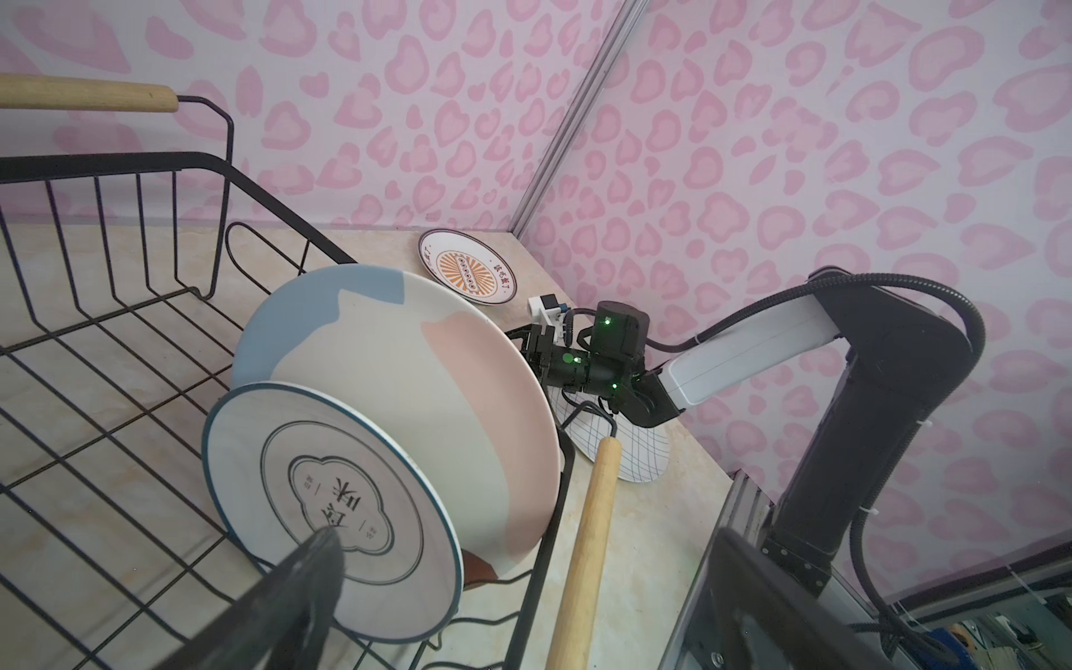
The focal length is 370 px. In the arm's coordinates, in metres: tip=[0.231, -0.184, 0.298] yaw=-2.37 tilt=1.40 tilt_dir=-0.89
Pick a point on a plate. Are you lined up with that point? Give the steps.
Plate: at (303, 466)
Where the gripper would land if lowered vertically: below the picture
Offset right in the picture: about -0.069 m
Offset up in the picture: about 0.099 m
Picture right, in the arm's axes = (cos(yaw), sin(yaw)) = (cos(-2.37), sin(-2.37)) = (-0.717, -0.697)
Picture up, in the arm's axes = (-sin(yaw), cos(yaw)) = (0.697, -0.717)
Move = offset right * picture right + offset up * picture up = -0.069 * (-0.717, -0.697) + 0.099 * (0.697, -0.717) = (0.118, -0.023) m
Target = tip + move = (0.231, -0.184) + (0.118, -0.023) = (0.349, -0.207) m
Length of the move = sqrt(0.118^2 + (-0.023)^2) = 0.120 m
Lined up (within 0.02 m)? 0.120 >= 0.02, so no
